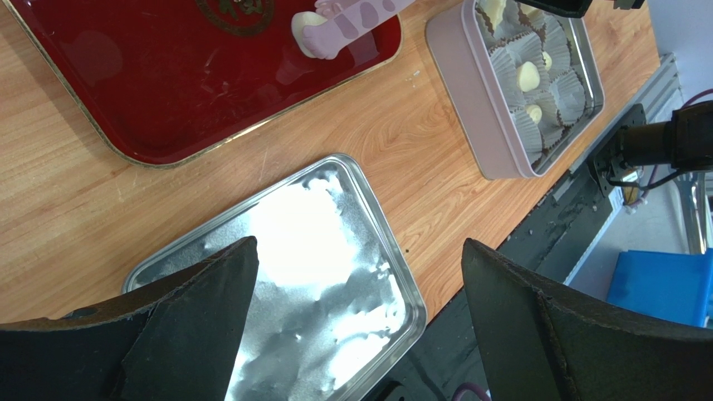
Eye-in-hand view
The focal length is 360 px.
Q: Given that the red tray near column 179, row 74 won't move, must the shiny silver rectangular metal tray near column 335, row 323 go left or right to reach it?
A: left
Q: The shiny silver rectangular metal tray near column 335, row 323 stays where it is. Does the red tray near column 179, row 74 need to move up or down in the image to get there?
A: down
